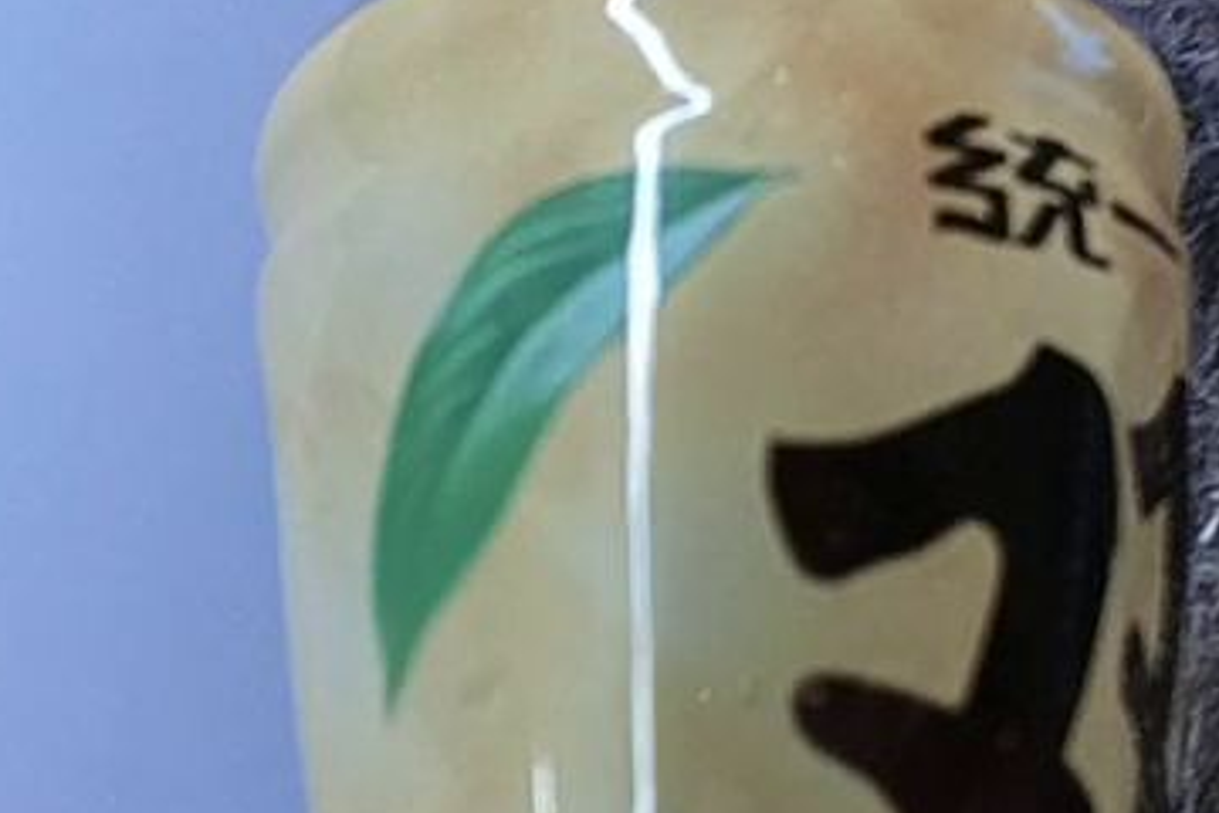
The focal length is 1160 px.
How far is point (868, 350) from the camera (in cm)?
5.6
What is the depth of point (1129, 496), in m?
0.062
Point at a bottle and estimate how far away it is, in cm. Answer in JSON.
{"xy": [722, 286], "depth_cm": 5.5}
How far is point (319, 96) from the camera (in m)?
0.063
